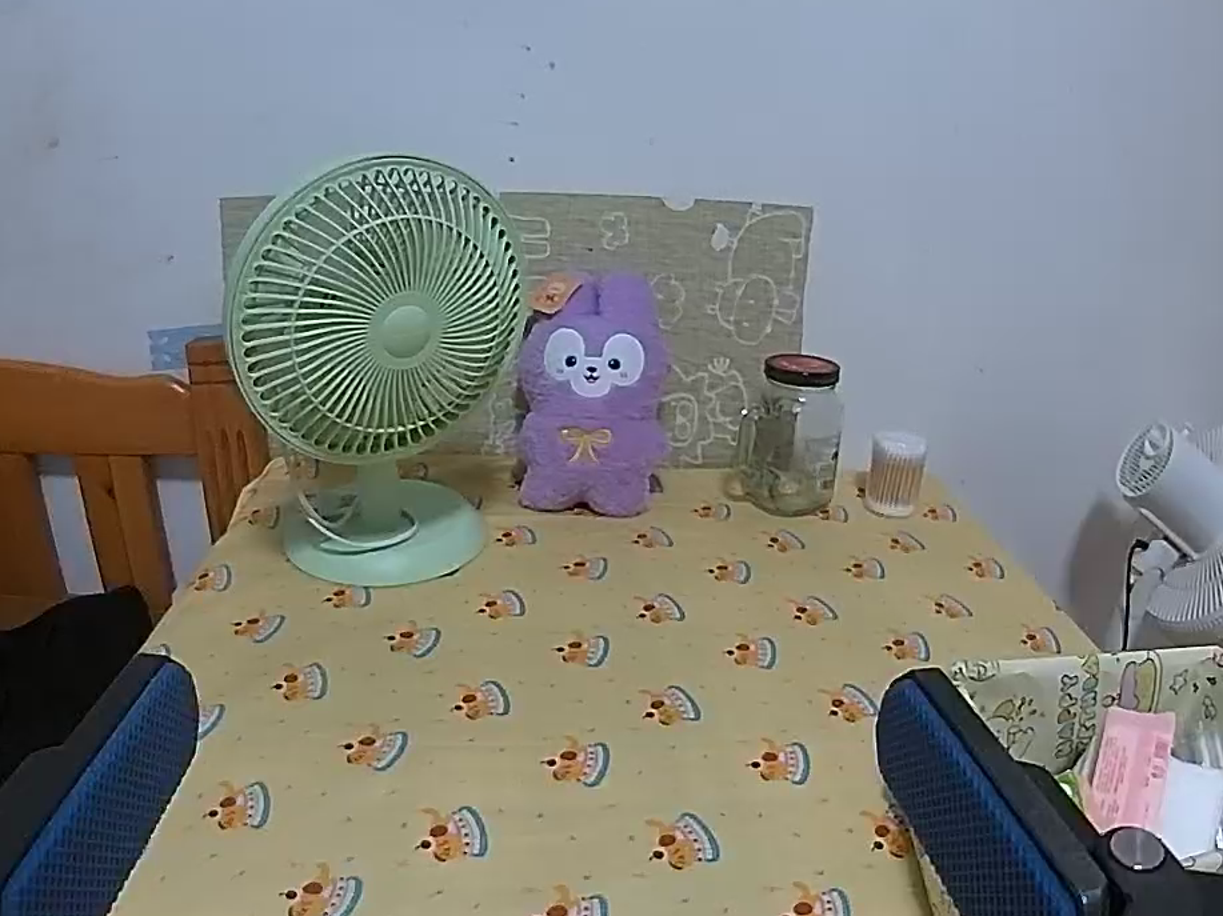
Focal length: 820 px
Viewing this photo the right way up, on which side of the purple plush toy does the green desk fan appear: left or right?
A: left
B: right
Answer:
A
Should someone behind the camera, looking the same way, grab the box at (x=1044, y=707) with their left or right hand to avoid reaching across their body?
A: left
B: right
Answer:
B
If you faced the camera, which of your ears, right or left, would be nearer to the box at (x=1044, y=707)?
A: right
B: left
Answer:
B
In image pixels, stepping by dx = x of the purple plush toy minus x of the green desk fan moves you which way, right or left?
A: right
B: left
Answer:
A
